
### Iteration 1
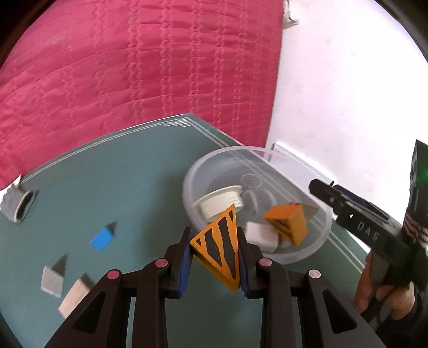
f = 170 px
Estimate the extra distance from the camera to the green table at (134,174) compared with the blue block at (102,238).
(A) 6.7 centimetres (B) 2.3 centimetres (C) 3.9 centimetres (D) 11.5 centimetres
(D)
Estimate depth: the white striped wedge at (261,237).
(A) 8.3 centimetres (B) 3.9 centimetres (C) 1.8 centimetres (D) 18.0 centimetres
(D)
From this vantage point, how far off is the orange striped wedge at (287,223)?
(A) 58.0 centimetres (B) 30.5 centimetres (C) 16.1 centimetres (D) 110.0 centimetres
(C)
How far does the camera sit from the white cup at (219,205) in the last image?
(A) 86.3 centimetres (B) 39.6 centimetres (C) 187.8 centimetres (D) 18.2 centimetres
(D)

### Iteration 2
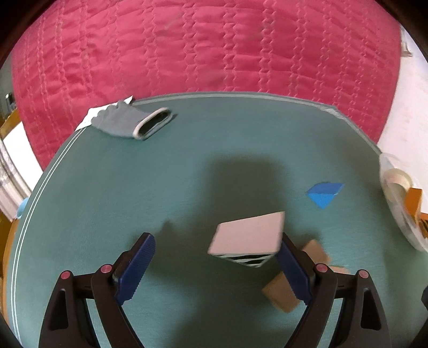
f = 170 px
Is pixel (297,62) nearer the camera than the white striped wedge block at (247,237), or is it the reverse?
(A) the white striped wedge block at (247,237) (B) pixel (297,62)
(A)
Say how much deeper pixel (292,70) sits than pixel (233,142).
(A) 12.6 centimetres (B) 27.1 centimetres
(A)
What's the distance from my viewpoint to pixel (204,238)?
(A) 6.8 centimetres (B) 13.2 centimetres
(B)
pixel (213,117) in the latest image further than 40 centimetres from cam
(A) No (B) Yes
(A)
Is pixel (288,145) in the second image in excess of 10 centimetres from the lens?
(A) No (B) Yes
(B)
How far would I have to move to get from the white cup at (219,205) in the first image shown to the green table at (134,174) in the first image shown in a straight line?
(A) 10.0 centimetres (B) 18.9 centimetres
(B)
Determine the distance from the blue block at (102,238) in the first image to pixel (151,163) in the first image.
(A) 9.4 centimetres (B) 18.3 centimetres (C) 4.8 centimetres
(B)
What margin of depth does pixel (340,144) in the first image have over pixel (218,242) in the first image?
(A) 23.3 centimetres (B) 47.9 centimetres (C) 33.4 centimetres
(B)
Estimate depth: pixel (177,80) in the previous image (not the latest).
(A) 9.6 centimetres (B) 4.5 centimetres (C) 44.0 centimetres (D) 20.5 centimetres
(C)
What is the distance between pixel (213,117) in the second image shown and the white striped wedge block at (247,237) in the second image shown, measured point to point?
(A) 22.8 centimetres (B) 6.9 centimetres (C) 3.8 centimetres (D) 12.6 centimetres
(A)
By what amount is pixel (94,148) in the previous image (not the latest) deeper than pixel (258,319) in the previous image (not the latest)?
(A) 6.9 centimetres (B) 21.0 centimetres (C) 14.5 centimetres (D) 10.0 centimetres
(B)
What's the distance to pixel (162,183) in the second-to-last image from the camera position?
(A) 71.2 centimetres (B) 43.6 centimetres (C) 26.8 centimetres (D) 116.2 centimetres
(C)
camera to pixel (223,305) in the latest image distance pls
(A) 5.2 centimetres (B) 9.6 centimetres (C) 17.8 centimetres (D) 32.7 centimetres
(B)
